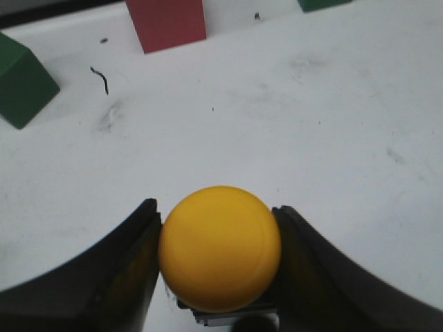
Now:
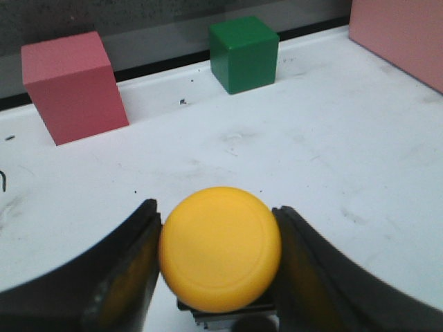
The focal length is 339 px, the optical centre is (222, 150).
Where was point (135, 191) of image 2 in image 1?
[212, 109]
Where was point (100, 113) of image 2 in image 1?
[183, 28]
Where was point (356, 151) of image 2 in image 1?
[416, 92]
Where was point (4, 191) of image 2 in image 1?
[107, 93]
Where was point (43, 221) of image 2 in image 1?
[141, 125]
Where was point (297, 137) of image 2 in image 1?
[363, 70]
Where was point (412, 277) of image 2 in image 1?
[431, 213]
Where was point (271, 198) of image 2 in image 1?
[327, 130]
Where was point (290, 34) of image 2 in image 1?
out of view
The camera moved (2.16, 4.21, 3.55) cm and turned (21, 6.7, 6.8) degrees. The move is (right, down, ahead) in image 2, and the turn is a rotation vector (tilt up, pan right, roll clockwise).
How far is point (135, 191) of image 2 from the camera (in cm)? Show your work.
Match in image 1: (212, 109)
Lens distortion: small
Without the rotation = (212, 109) rotated by (-21, -6.7, -6.8) degrees = (174, 239)
Parallax in y = 239 − 191 = 48 px
Pixels from centre = 239 − 150 = 89 px
Depth = (focal length × move down − pixels from centre × move ahead) ÷ parallax = (339 × 4.21 − 89 × 3.55) ÷ 48 = (1427.19 − 315.95) ÷ 48 = 1111.24 ÷ 48 = 23.2 cm
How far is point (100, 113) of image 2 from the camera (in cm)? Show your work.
Match in image 1: (183, 28)
Lens distortion: small
Without the rotation = (183, 28) rotated by (-21, -6.7, -6.8) degrees = (139, 163)
Parallax in y = 163 − 113 = 50 px
Pixels from centre = 163 − 150 = 13 px
Depth = (focal length × move down − pixels from centre × move ahead) ÷ parallax = (339 × 4.21 − 13 × 3.55) ÷ 50 = (1427.19 − 46.15) ÷ 50 = 1381.04 ÷ 50 = 27.6 cm
